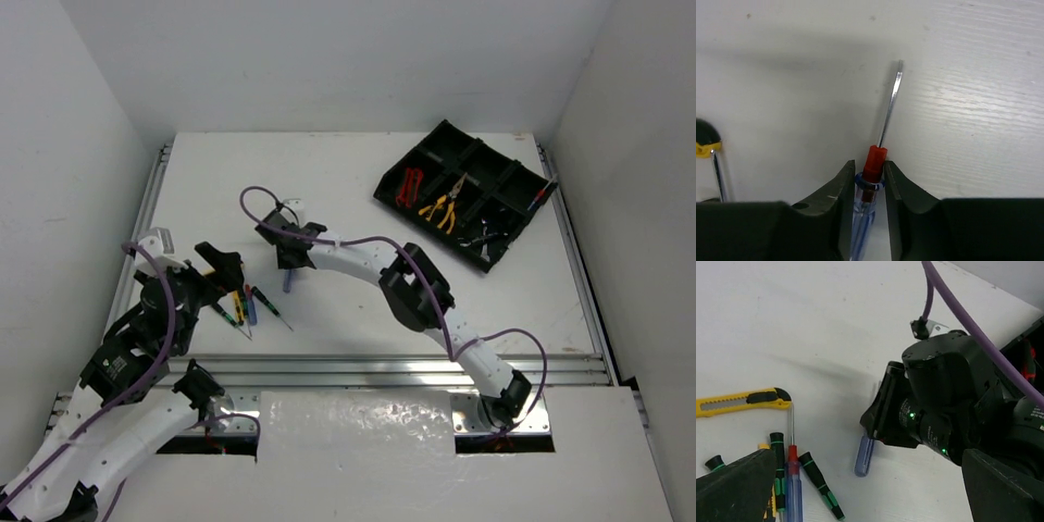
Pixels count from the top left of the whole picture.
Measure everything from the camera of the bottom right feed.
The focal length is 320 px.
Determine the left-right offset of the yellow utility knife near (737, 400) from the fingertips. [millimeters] From here, 174mm to the left.
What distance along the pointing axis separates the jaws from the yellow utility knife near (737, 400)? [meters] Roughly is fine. 0.19m in the pointing direction.
